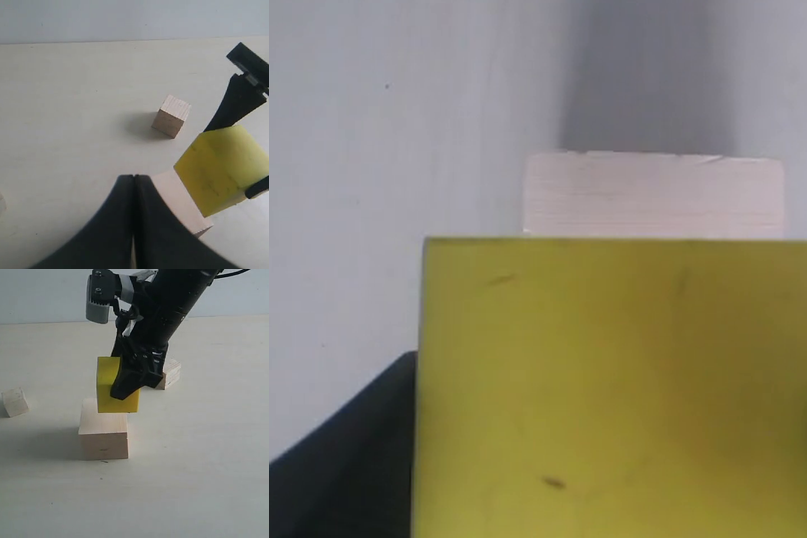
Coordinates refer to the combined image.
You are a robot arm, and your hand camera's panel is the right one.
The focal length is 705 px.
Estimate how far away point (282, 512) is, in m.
0.07
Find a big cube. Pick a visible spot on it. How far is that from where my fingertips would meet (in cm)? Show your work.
Where the fingertips would meet: at (620, 404), depth ≈ 12.0 cm
Big cube: at (652, 195), depth ≈ 22.0 cm
Ahead = object depth − fingertip depth = 22.0 − 12.0 = 10.0 cm
Right of the fingertips ≈ 1.1 cm
Down from the fingertips ≈ -3.7 cm
Total distance = √(ahead² + right² + down²) = √(10.0² + 1.1² + (-3.7)²) = 10.7 cm
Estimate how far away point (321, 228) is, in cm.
30.0
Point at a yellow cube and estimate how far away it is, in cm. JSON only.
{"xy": [621, 405], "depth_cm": 9.8}
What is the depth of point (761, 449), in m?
0.10
